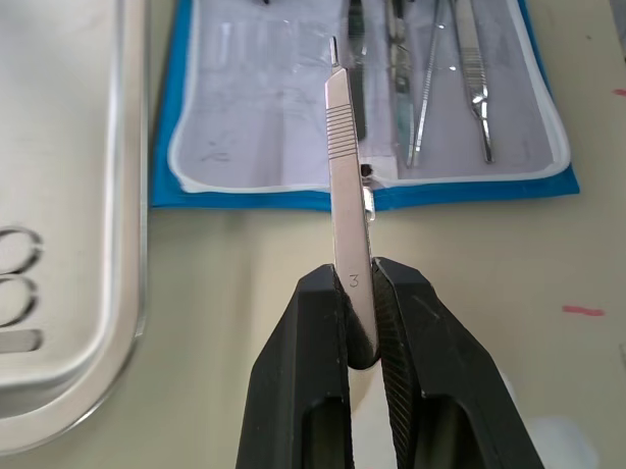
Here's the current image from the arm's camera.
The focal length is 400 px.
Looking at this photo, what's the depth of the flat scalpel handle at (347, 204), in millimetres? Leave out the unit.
101
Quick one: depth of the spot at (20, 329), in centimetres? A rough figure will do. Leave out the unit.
16
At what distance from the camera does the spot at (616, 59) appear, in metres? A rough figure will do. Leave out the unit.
0.19
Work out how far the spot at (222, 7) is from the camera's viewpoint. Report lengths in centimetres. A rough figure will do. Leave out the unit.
20
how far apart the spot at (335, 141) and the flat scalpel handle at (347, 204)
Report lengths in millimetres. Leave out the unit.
22
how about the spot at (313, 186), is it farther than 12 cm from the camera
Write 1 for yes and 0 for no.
1
